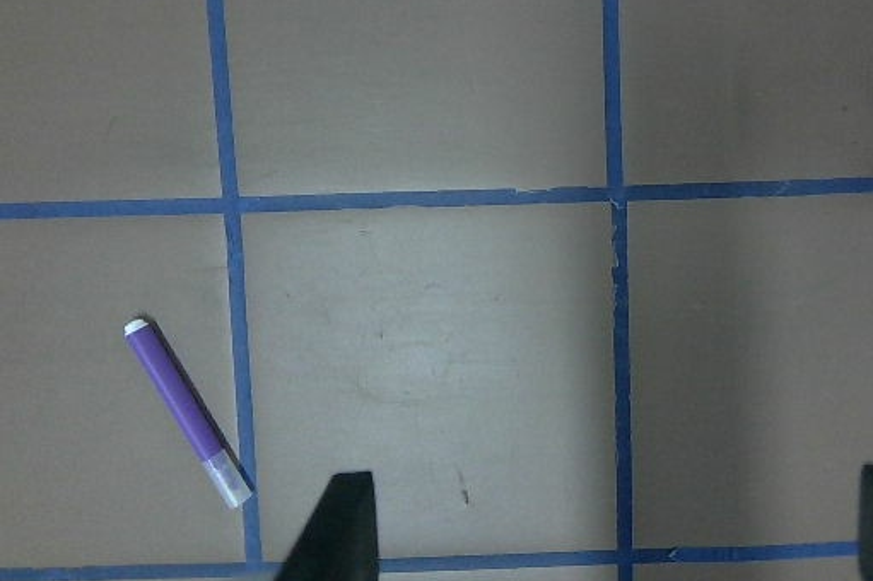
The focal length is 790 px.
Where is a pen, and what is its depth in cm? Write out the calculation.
Location: (142, 335)
Endpoints: (133, 319), (243, 501)
Size in the image = √((243 − 133)² + (501 − 319)²) = 213 px
Actual size ≈ 13.5 cm
Distance from the camera = focal length × actual size / size in the image = 790 × 13.5 / 213 = 50.1 cm
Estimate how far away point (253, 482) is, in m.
0.511
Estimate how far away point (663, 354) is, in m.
0.508
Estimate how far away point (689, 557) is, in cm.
52.1
